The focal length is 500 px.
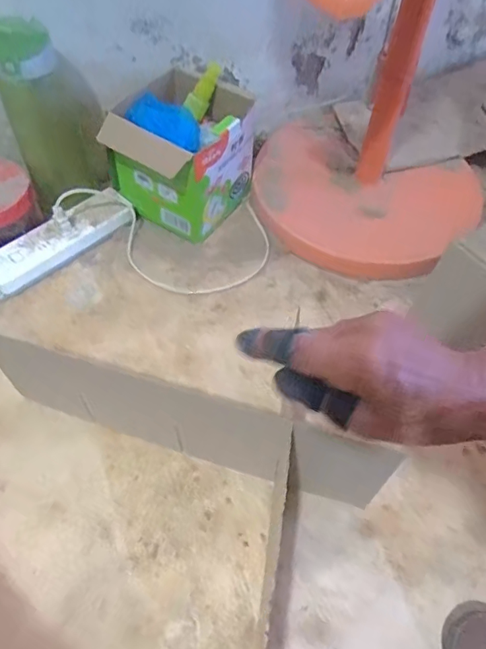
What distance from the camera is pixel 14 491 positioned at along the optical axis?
46.5 centimetres

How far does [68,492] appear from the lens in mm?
465

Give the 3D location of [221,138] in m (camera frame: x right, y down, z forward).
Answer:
(-0.024, -0.211, 0.569)

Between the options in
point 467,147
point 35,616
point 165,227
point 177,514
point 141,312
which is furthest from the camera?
point 467,147

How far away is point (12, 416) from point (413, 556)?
0.40m

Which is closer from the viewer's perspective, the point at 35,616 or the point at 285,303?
the point at 35,616

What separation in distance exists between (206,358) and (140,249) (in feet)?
0.61

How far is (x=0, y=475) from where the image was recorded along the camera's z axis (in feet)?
1.55

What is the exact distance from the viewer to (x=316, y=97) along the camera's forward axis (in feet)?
2.49

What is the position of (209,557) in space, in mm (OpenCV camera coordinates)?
(-29, 200, 432)

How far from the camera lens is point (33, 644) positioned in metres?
0.39

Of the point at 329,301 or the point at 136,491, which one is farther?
the point at 329,301

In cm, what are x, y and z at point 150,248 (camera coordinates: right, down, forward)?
(-12.0, -9.8, 64.8)

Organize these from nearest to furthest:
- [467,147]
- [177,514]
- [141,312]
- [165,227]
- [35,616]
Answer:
[35,616] < [177,514] < [141,312] < [165,227] < [467,147]

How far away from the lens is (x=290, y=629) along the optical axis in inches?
15.75

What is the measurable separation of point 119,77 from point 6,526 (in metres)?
0.54

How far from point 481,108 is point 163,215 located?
19.90 inches

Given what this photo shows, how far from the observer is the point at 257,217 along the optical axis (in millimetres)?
677

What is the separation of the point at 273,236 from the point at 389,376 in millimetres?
415

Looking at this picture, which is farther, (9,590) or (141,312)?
(141,312)

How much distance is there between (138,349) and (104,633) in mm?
269

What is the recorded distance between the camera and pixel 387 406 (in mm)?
265

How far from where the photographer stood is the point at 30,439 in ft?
1.63
